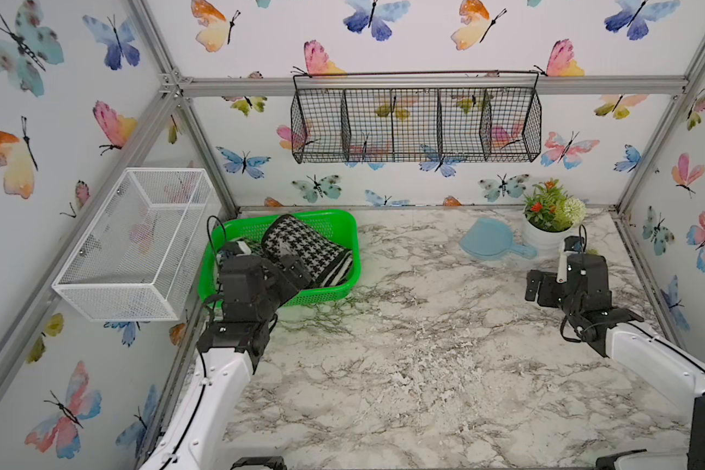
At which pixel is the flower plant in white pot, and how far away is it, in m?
(550, 215), 1.008 m
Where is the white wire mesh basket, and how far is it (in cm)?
(142, 260), 61.9 cm
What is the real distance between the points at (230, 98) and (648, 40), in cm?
96.2
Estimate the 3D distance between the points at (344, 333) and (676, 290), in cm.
83.7
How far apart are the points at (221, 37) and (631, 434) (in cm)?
119.6
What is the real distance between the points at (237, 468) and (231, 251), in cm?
34.8
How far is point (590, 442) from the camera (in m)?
0.825
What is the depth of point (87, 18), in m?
0.732
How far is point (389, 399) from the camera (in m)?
0.877
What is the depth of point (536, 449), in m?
0.814
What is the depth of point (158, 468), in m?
0.412
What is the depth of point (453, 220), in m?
1.212
